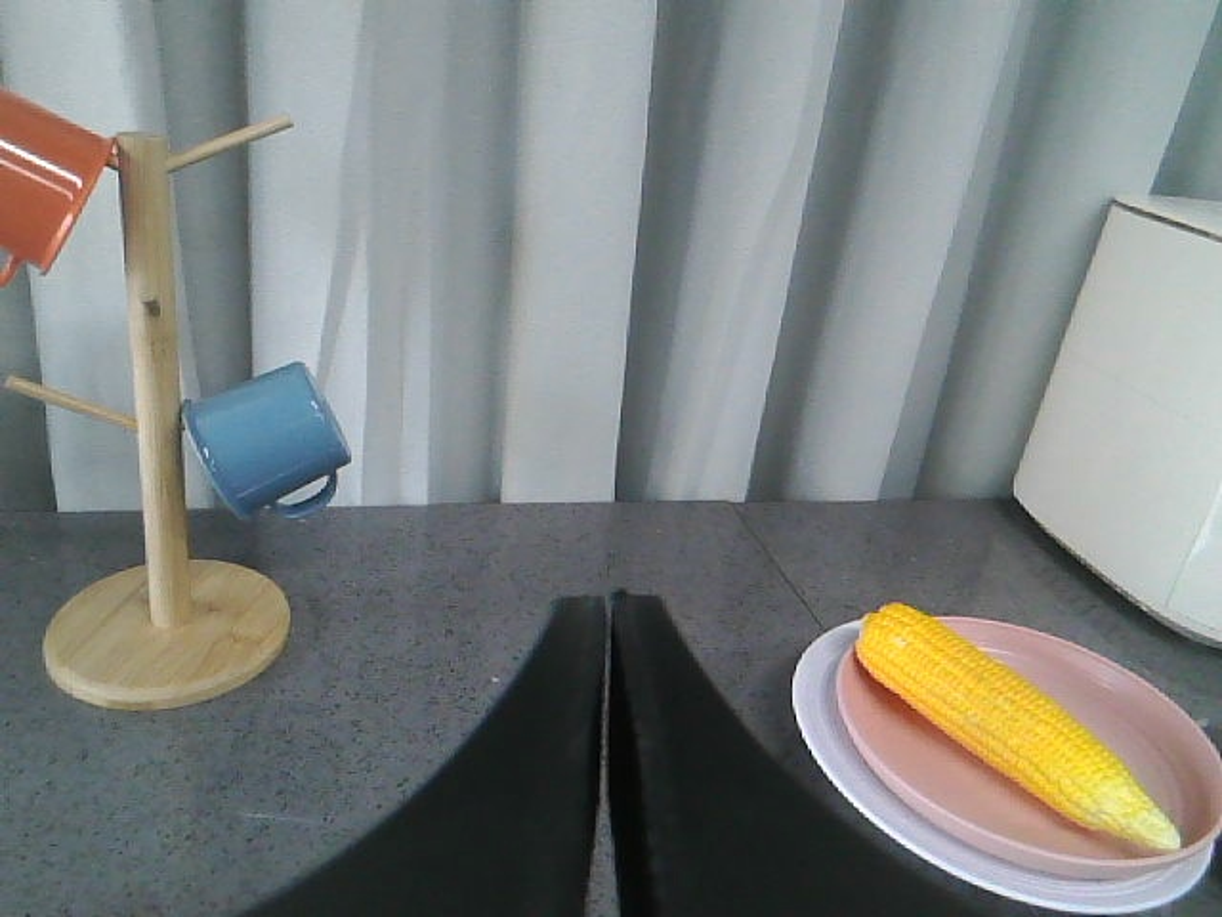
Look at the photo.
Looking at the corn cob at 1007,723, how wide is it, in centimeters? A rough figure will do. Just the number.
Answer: 5
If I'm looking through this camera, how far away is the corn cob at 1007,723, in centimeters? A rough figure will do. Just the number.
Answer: 50
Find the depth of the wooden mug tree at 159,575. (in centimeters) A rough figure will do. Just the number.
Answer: 54
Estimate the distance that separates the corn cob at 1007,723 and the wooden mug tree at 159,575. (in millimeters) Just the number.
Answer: 472
